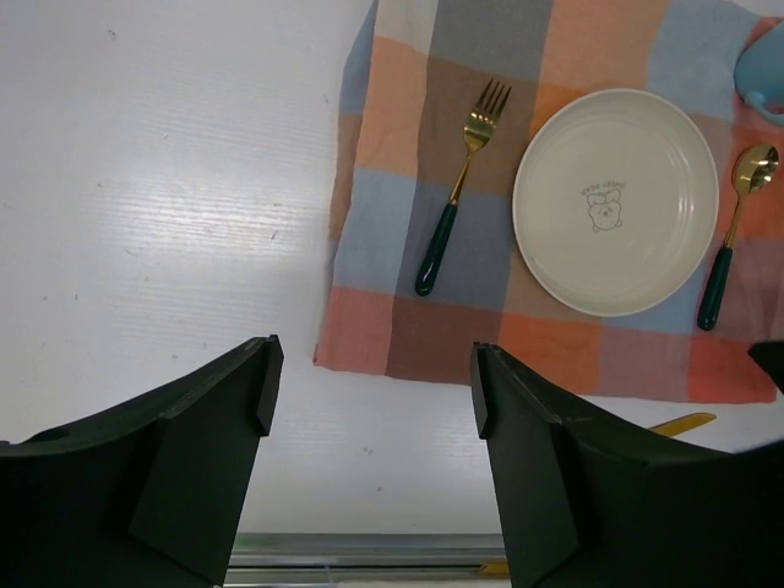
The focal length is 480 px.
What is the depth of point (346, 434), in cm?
44.0
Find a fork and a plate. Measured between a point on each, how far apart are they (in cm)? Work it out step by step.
Fork: at (483, 121), depth ~ 41.2 cm
Plate: at (616, 199), depth ~ 44.3 cm
Offset in the image plane ~ 14.3 cm
Depth offset = 44.3 - 41.2 = 3.1 cm
Total distance = sqrt(offset in the image plane**2 + depth offset**2) = sqrt(14.3**2 + 3.1**2) = 14.6 cm
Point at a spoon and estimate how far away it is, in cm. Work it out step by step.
Location: (755, 168)
Opposite edges: (698, 314), (765, 143)
Size in pixels = sqrt((765 - 698)**2 + (314 - 143)**2) = 184 px
Physical size ~ 17.3 cm
Depth = focal length * physical size / size in pixels = 480 * 17.3 / 184 = 45.1 cm
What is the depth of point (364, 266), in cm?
41.4
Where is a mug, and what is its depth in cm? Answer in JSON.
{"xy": [761, 64], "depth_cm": 42.4}
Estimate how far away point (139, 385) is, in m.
0.405
